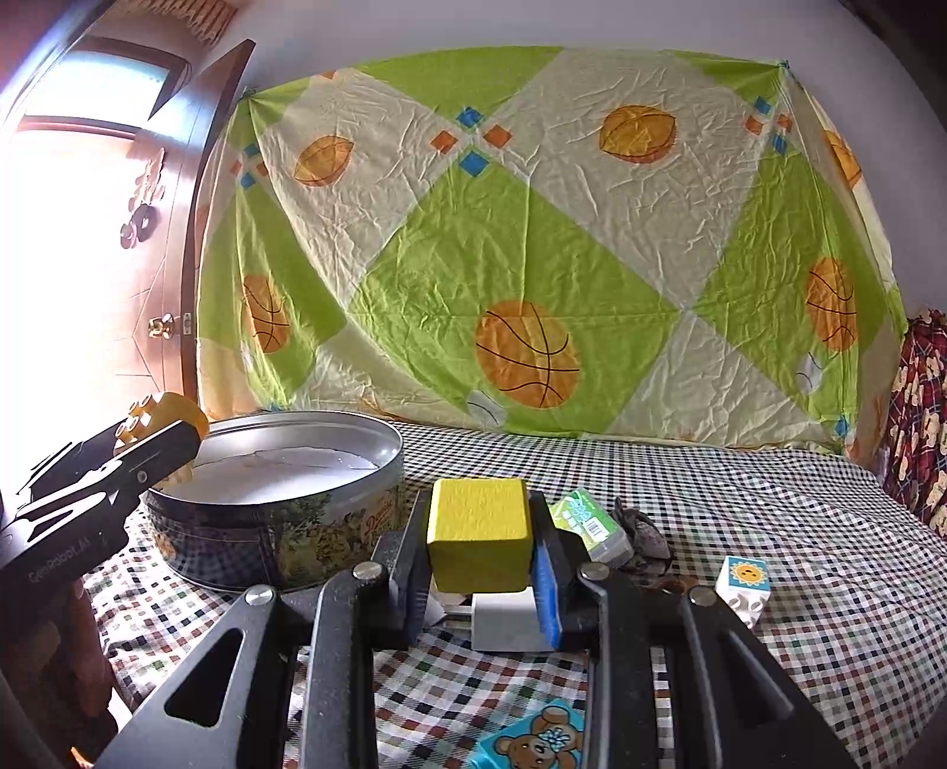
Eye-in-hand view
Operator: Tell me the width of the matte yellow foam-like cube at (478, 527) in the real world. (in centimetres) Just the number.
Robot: 2.7
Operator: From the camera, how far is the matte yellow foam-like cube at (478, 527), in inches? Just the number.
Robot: 3.6
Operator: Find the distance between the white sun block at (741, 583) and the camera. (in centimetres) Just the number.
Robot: 15.5
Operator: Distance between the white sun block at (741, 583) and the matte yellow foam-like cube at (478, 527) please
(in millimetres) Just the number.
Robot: 184
